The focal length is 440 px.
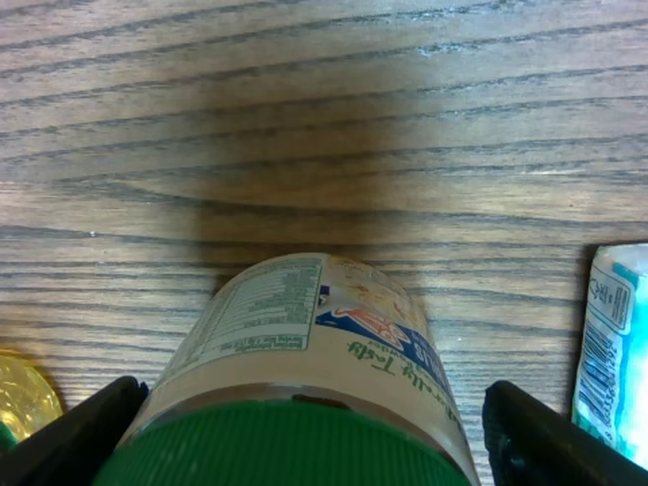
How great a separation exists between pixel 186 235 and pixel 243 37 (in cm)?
5.3

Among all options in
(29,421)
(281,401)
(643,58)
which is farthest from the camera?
(29,421)

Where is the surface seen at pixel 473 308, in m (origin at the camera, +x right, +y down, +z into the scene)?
(0.042, 0.018, 0.122)

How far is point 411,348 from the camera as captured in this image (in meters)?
0.086

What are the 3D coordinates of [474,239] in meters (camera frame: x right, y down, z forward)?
(0.040, -0.001, 0.115)

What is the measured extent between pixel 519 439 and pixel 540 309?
50 mm

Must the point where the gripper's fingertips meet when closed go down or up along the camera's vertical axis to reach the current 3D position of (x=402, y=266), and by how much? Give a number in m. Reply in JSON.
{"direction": "up", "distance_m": 0.028}

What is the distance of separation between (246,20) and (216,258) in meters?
0.061

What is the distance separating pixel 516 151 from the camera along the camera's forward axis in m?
0.107

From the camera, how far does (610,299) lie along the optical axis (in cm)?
10.3

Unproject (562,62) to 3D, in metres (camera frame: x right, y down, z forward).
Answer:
(0.055, -0.042, 0.100)

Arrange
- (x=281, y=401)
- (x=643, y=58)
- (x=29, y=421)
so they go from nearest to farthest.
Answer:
(x=281, y=401) → (x=643, y=58) → (x=29, y=421)

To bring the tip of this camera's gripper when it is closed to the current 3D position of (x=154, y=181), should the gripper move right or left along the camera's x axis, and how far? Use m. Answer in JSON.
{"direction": "left", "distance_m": 0.045}

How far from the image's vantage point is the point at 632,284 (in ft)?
0.312

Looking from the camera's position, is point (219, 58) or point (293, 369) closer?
point (293, 369)

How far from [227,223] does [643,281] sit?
0.099 metres

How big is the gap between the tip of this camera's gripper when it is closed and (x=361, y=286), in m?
0.026

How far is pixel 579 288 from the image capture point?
118 mm

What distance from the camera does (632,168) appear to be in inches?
4.21

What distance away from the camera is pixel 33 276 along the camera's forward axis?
12.6cm

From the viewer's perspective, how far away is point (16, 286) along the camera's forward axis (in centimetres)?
12.8

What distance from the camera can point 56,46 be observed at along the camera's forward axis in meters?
0.105

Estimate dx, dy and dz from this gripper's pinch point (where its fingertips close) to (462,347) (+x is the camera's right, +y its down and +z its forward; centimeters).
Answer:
(4.0, -0.4, 3.1)

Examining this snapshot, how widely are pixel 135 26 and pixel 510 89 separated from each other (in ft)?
0.296

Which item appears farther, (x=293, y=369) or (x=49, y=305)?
(x=49, y=305)

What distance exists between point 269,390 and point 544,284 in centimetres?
8.8
